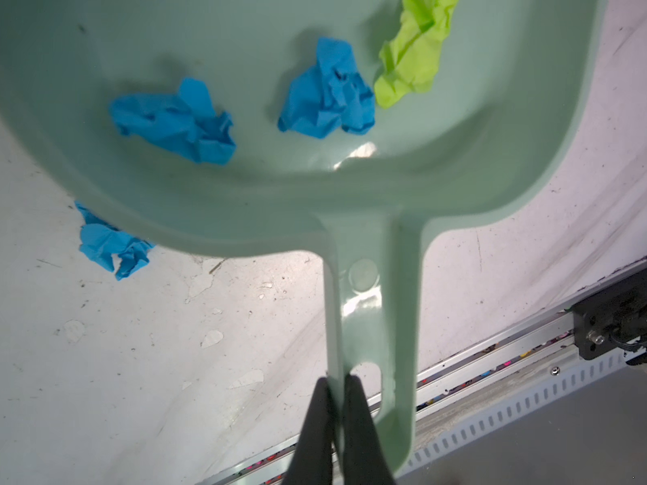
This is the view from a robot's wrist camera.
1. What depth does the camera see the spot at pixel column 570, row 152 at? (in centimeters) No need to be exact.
Approximately 18 centimeters.
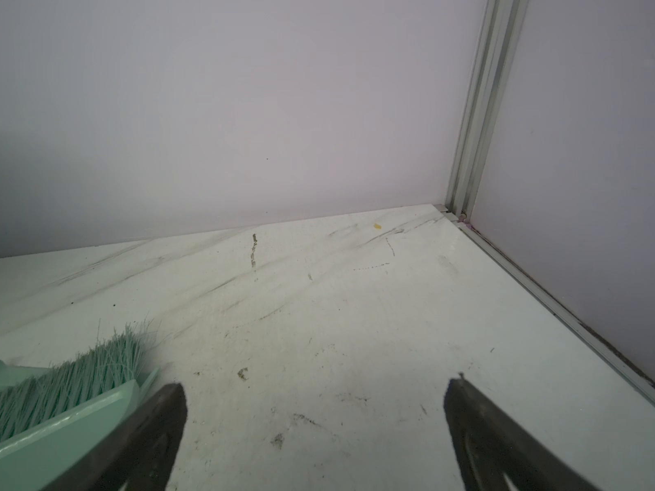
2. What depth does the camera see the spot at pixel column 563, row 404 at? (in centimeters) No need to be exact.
Approximately 20 centimeters.
